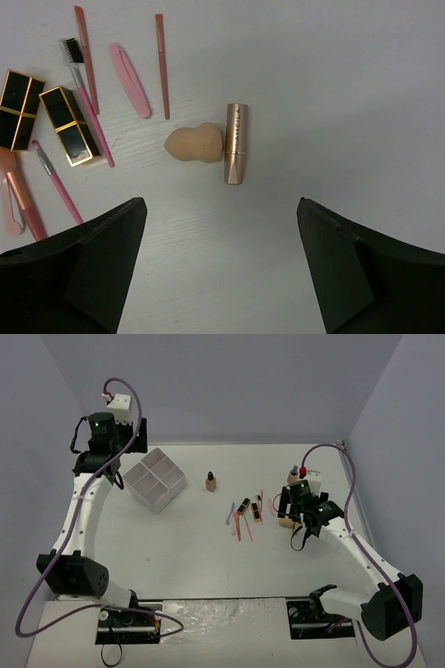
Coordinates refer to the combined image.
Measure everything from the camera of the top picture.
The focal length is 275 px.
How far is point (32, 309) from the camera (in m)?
0.064
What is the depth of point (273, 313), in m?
0.301
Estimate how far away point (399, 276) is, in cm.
6.2
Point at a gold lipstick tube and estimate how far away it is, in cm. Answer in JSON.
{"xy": [235, 142], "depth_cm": 26.7}
